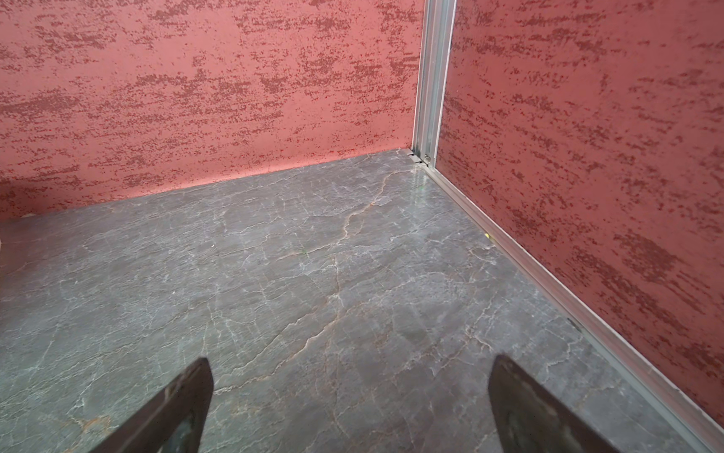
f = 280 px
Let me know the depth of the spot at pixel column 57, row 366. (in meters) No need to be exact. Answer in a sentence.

Along the camera's viewing axis, the spot at pixel column 57, row 366 is 0.21m out.

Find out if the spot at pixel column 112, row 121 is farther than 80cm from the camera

No

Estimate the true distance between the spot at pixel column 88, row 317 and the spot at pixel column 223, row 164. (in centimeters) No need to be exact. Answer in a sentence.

The distance separating the spot at pixel column 88, row 317 and the spot at pixel column 223, row 164 is roughly 26cm.

